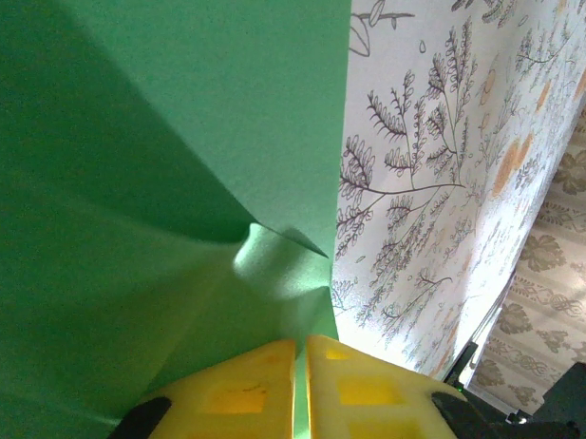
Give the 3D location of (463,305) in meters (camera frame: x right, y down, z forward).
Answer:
(0.145, 0.073, 0.314)

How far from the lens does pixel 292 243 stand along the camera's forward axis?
0.08 m

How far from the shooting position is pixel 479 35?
0.12m

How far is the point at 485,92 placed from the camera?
14.6cm

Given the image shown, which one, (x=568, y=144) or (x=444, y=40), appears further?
(x=568, y=144)

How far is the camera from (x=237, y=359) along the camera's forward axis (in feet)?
0.26

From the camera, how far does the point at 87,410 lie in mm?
56

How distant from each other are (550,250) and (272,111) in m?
0.67

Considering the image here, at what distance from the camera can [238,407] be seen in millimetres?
67

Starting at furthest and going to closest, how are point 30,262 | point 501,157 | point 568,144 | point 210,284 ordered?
point 568,144 > point 501,157 > point 210,284 > point 30,262

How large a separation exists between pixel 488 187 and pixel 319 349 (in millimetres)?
178

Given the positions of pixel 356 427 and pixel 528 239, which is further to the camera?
pixel 528 239

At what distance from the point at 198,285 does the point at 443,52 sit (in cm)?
9.2

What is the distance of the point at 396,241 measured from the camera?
132 mm

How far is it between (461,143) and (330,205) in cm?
8.7

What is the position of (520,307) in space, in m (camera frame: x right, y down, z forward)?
(0.397, 0.153, 0.640)

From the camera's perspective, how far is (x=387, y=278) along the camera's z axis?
140 millimetres

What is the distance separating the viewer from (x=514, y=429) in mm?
118

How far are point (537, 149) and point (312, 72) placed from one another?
1.018ft

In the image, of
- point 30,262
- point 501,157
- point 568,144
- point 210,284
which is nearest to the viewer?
point 30,262

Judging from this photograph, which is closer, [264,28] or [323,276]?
[264,28]

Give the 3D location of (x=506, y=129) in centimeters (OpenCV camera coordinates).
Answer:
(11.4, -4.8, 19.6)

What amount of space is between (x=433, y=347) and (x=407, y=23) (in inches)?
10.01
